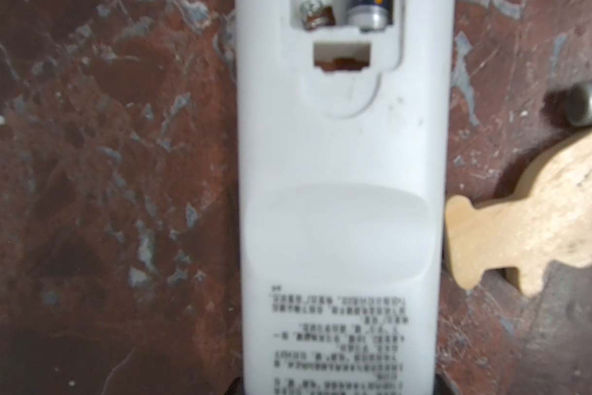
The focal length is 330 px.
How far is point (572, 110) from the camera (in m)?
0.08
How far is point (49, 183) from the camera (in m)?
0.10
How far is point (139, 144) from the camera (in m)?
0.10
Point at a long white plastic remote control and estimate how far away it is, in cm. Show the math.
Position in the image: (343, 90)
Endpoints: (240, 209), (443, 209)
Apparent size = 443 - 240 = 203 px
True size ≈ 4.6 cm
Depth = focal length · true size / apparent size = 330 · 4.6 / 203 = 7.5 cm
